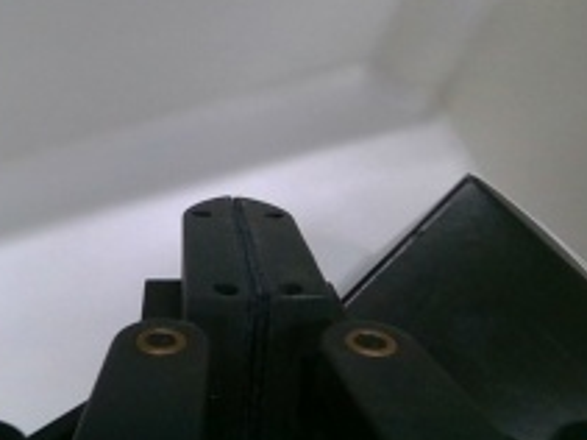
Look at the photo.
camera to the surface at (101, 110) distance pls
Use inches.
6.0
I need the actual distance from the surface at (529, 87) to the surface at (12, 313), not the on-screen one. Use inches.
5.4
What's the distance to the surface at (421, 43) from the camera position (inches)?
6.6
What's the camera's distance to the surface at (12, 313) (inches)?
5.6
